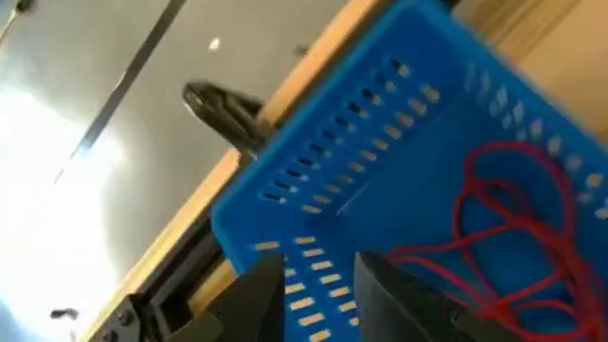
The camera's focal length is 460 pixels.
The distance of the blue basket at (450, 190) from point (595, 47) is about 70 mm.
Looking through the camera, point (17, 9) is about 2401 mm away.
From the viewpoint of this photo, the blue basket at (450, 190) is 185 mm away.
The camera sees point (354, 16) at a depth of 204 mm.
The estimated depth of point (195, 14) from the camera is 1625 mm.
Comparing point (468, 204) and point (448, 310), the smaller distance from the camera belongs to point (448, 310).
